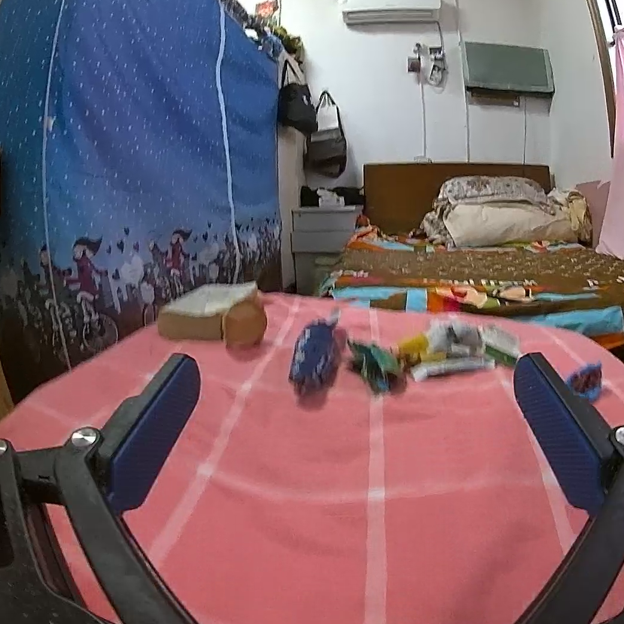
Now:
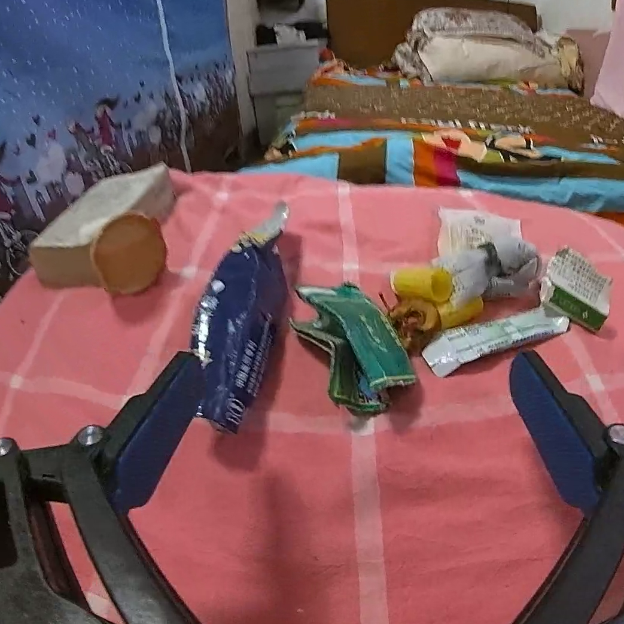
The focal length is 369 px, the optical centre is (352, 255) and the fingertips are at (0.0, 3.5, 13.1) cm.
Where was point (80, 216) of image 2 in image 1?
[200, 300]
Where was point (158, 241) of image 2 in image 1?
[263, 319]
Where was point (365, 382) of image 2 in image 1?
[381, 376]
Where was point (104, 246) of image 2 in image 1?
[232, 314]
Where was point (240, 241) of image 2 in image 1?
[318, 320]
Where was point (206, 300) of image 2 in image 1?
[302, 339]
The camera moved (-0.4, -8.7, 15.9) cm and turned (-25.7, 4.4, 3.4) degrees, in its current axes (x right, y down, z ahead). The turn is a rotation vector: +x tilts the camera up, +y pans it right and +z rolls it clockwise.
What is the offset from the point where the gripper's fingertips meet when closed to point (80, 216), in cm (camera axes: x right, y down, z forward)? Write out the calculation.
Same point in image 1: (200, 300)
Lens distortion: too large to triangulate
Depth by eye ≈ 24.0 cm
Right of the camera ≈ -22.2 cm
Down from the camera ≈ -3.1 cm
Offset = (right, down, depth) − fingertips = (-22.2, -3.1, 24.0) − (0.0, 3.5, 13.1) = (-22.2, -6.6, 10.9) cm
Between the fingers? no
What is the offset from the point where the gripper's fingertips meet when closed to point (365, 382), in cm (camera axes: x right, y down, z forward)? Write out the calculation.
Same point in image 1: (381, 376)
Lens distortion: small
Without the rotation = (381, 376) rotated by (25.7, -4.4, -3.4) degrees = (354, 205)
Disparity in y = 205 − 382 = -177 px
Pixels from centre = 205 − 255 = -50 px
Depth = (focal length × move down − pixels from centre × move ahead) ÷ disparity = (369 × (-8.7) − (-50) × 15.9) ÷ (-177) = (-3210.3 − (-795)) ÷ (-177) = -2415.3 ÷ (-177) = 13.6 cm
Right of the camera ≈ 0.5 cm
Down from the camera ≈ 4.9 cm
Offset = (right, down, depth) − fingertips = (0.5, 4.9, 13.6) − (0.0, 3.5, 13.1) = (0.5, 1.4, 0.5) cm
Between the fingers? maybe
